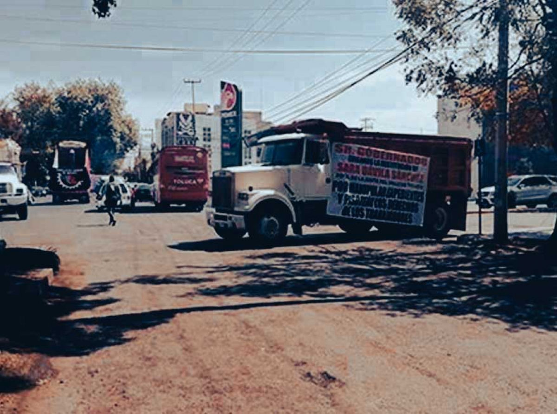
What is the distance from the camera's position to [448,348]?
6.38m

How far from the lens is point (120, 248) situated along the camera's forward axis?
50.1ft

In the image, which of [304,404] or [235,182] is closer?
[304,404]

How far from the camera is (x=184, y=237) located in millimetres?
17969

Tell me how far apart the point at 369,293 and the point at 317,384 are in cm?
435

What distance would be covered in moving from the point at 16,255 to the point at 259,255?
212 inches

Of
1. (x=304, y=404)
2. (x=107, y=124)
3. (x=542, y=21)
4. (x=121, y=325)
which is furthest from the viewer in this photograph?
(x=107, y=124)

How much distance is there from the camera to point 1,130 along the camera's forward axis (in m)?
63.4

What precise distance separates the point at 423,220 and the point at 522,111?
14.3 ft

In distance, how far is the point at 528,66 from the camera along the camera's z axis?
47.1 ft

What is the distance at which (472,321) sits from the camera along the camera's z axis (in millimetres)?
7590

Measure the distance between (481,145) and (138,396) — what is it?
15065mm

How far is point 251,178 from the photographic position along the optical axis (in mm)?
15773

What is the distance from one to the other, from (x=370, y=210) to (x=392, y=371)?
11.8 metres

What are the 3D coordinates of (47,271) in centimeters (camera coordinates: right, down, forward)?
(-415, 116, 1021)

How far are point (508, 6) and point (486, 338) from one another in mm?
8736

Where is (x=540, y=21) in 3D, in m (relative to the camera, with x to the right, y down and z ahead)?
(6.02, -4.27, 13.04)

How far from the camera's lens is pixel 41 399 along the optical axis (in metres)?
4.98

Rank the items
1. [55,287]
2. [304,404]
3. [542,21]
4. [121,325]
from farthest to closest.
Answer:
[542,21], [55,287], [121,325], [304,404]

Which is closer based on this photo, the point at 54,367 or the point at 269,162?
the point at 54,367

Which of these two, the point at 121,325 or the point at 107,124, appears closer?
the point at 121,325

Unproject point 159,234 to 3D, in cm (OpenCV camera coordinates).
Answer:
(-392, 91, 1873)

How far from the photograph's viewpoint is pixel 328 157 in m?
16.5
